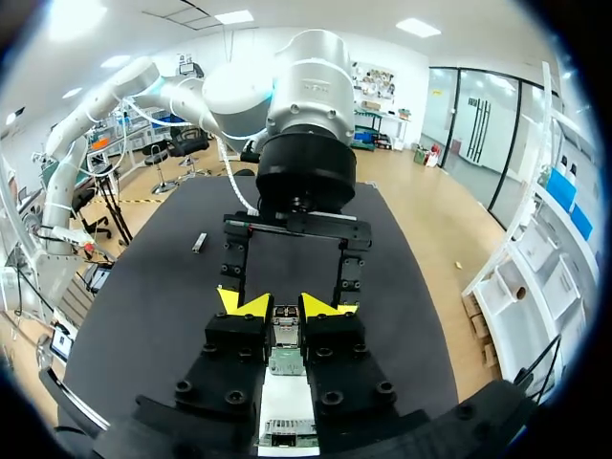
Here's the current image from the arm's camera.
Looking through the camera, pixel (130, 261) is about 34.2 cm away.
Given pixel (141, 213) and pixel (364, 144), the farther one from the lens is pixel (364, 144).
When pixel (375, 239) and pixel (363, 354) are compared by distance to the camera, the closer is pixel (363, 354).
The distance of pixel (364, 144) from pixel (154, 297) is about 374.5 cm.
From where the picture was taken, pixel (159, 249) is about 38.1 cm away.
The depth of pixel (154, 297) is 28.5 cm.
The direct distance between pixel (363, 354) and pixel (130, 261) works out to 48.7 cm.
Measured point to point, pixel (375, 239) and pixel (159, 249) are 48.7 cm apart.
